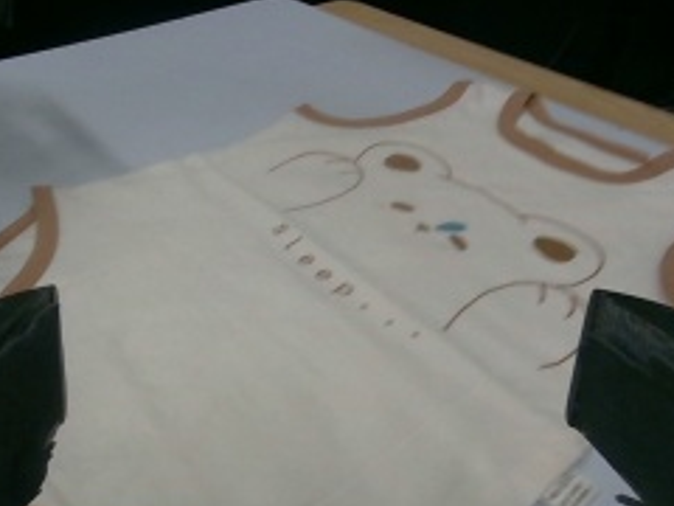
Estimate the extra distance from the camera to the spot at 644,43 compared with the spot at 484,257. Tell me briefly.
It's 141.6cm deeper.

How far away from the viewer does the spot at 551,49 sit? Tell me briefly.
I'd estimate 168.7cm.

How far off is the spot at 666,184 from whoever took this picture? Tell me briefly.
Roughly 39.1cm from the viewpoint.

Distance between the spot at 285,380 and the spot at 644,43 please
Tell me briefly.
I'd say 180.2cm.

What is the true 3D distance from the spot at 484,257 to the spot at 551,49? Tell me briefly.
About 153.0cm.

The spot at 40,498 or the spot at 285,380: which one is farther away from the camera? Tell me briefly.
It would be the spot at 285,380.

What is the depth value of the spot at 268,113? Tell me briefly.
45.2cm, roughly.

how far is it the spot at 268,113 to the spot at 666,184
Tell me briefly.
My estimate is 25.9cm.

